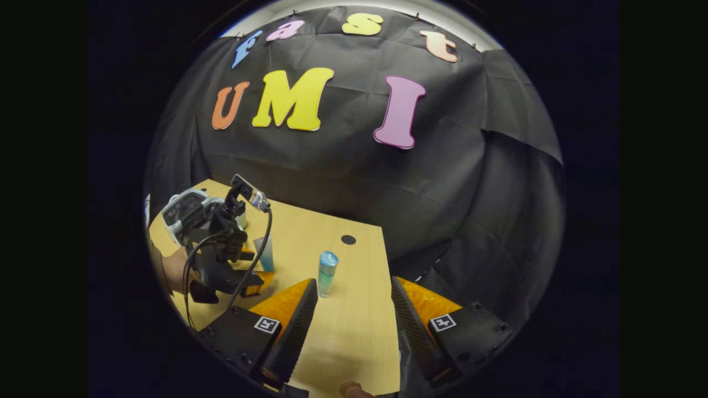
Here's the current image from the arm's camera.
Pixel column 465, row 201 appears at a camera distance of 72.8 centimetres.
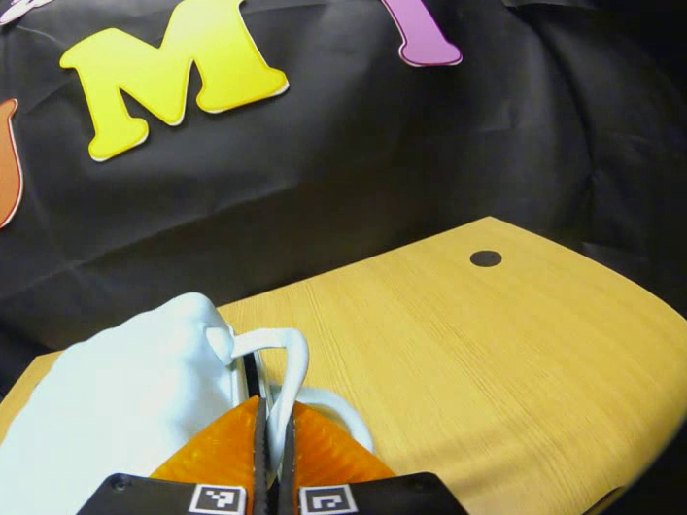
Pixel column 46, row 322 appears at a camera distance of 40.3 centimetres.
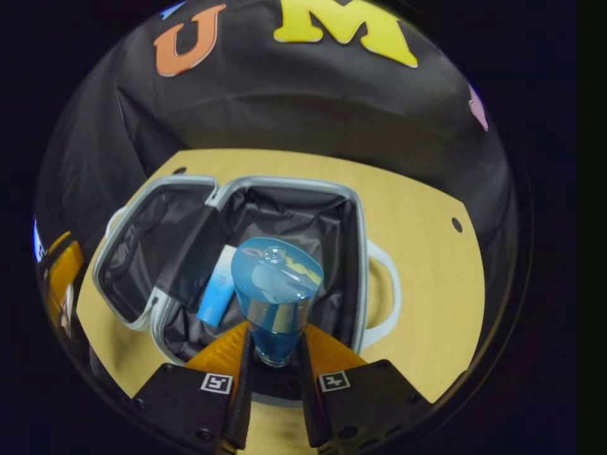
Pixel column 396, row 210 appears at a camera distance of 41.8 centimetres.
